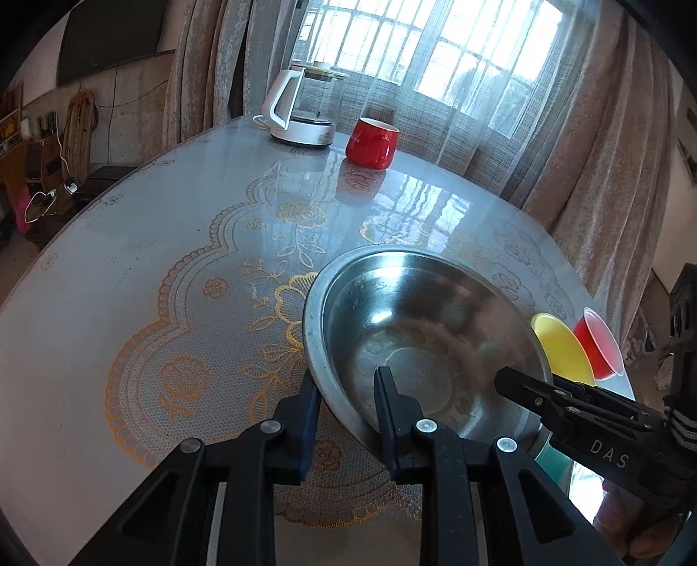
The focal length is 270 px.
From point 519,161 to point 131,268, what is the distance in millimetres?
1174

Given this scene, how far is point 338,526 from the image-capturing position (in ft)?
0.355

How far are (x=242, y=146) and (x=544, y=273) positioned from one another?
61.3 centimetres

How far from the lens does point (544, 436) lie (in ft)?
0.357

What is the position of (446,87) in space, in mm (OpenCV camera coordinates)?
(352, -762, 661)

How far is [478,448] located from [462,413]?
0.108m

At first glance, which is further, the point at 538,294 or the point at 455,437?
the point at 538,294

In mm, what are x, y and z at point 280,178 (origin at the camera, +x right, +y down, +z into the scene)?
(-92, -175, 336)

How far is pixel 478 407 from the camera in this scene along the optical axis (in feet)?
0.543

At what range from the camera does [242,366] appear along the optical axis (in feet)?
0.515

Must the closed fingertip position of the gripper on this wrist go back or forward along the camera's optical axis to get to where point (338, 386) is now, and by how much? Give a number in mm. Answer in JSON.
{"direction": "back", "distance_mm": 23}

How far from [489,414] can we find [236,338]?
182 mm

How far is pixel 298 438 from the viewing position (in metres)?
0.074

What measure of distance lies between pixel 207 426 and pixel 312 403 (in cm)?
7.9

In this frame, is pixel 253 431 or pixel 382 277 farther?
pixel 382 277

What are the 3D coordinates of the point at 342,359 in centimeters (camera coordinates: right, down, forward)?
(-0.3, 3.5, 16.3)

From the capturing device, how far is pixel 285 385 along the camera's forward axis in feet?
0.516

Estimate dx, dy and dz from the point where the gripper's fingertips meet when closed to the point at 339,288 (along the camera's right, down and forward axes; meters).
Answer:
(-0.004, -0.044, 0.029)

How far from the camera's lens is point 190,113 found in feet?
2.326

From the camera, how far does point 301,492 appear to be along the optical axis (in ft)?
0.386

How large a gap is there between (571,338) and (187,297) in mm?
386

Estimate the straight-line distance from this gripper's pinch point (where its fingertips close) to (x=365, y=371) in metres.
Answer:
0.047

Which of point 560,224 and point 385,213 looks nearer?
point 385,213

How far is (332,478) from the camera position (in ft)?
0.417

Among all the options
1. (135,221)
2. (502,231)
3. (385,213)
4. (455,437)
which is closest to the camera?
(455,437)

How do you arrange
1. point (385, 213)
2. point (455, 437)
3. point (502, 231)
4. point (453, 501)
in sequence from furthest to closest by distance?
point (502, 231) > point (385, 213) > point (455, 437) > point (453, 501)

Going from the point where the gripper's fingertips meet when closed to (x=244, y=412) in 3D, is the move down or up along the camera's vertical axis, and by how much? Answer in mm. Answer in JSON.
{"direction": "down", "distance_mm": 29}
